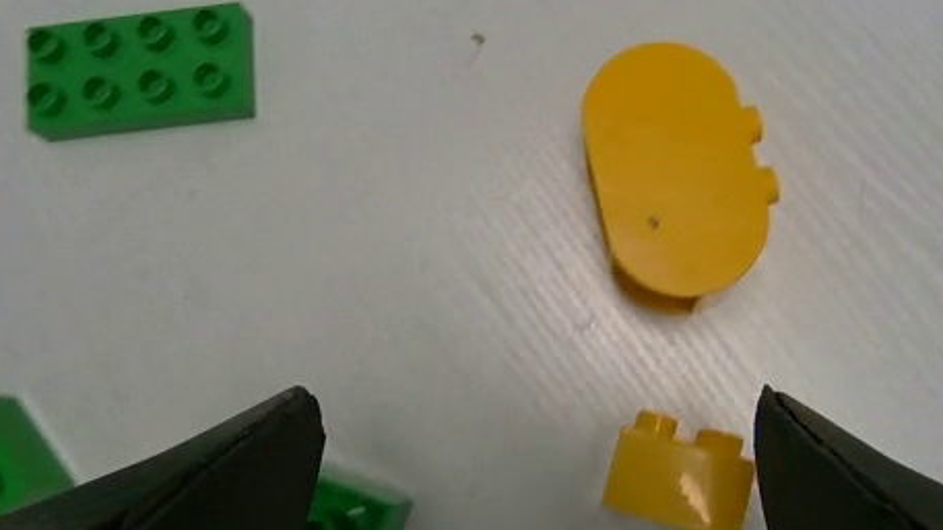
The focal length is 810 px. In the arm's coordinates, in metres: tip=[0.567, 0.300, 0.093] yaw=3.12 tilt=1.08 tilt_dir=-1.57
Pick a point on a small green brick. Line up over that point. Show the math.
Small green brick: pixel (141, 71)
Spot straight below the gripper: (556, 429)
Error right in the image ≈ -0.116 m
Error up in the image ≈ 0.097 m
Image right, in the arm's axes = (cos(yaw), sin(yaw)) = (cos(3.12), sin(3.12)) = (-1.000, 0.022)
Image up, in the arm's axes = (-sin(yaw), cos(yaw)) = (-0.022, -1.000)
Move = error right · image right + error up · image up = -0.116 · (-1.000, 0.022) + 0.097 · (-0.022, -1.000) = (0.114, -0.100) m
Goal = tip + move = (0.567, 0.300) + (0.114, -0.100) = (0.681, 0.200) m
Length of the move = √(0.114² + (-0.100)²) = 0.152 m
Already lined up (within 0.02 m)? 0.152 ≥ 0.02, so no
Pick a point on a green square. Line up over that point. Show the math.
Green square: pixel (355, 522)
Spot straight below the gripper: (556, 429)
Error right in the image ≈ -0.046 m
Error up in the image ≈ -0.024 m
Image right, in the arm's axes = (cos(yaw), sin(yaw)) = (cos(3.12), sin(3.12)) = (-1.000, 0.022)
Image up, in the arm's axes = (-sin(yaw), cos(yaw)) = (-0.022, -1.000)
Move = error right · image right + error up · image up = -0.046 · (-1.000, 0.022) + (-0.024) · (-0.022, -1.000) = (0.047, 0.023) m
Goal = tip + move = (0.567, 0.300) + (0.047, 0.023) = (0.614, 0.323) m
Length of the move = √(0.047² + 0.023²) = 0.052 m
Already lined up (within 0.02 m)? 0.052 ≥ 0.02, so no
